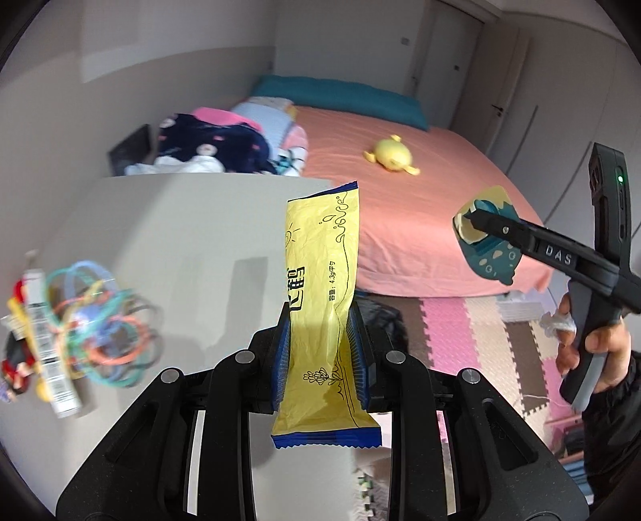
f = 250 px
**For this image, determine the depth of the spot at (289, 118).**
Roughly 97.3 centimeters.

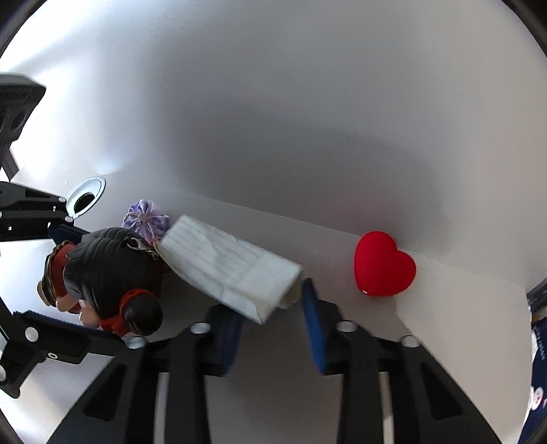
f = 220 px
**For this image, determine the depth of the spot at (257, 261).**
Roughly 10.7 centimeters.

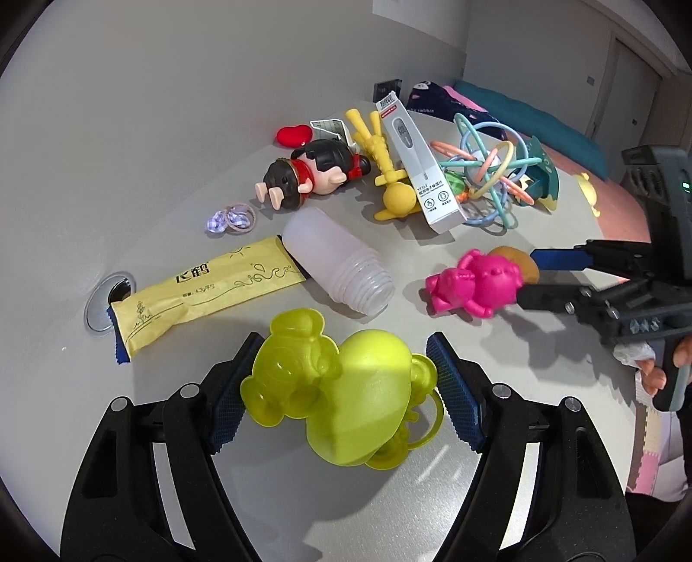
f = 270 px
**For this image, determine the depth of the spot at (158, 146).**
Roughly 17.5 centimeters.

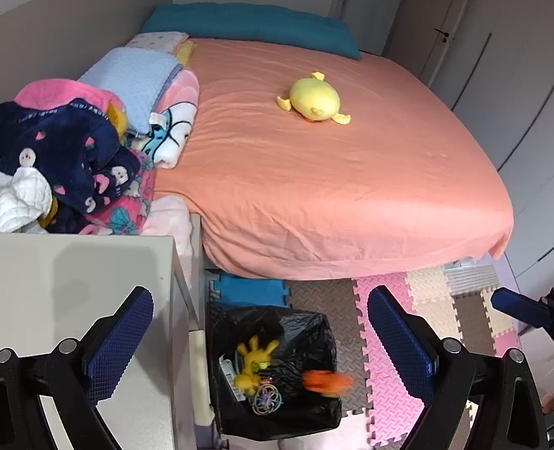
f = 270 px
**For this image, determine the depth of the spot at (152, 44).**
Roughly 87.3 centimeters.

